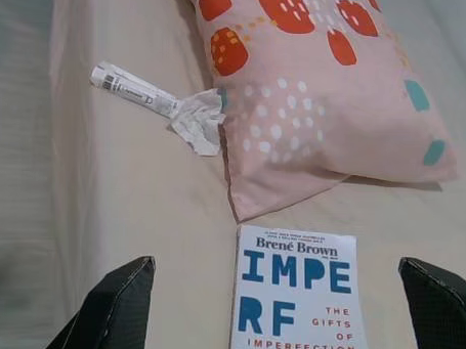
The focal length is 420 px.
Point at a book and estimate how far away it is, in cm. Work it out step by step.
Pixel: (295, 312)
Edges: (234, 312), (362, 322)
Size in pixels = √((362 - 234)² + (322 - 312)²) = 128 px
Real size ≈ 14.7 cm
Distance from the camera = focal length · real size / size in pixels = 420 · 14.7 / 128 = 48.2 cm
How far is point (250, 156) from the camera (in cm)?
52.7
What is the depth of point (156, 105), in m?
0.572
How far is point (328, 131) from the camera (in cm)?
56.7
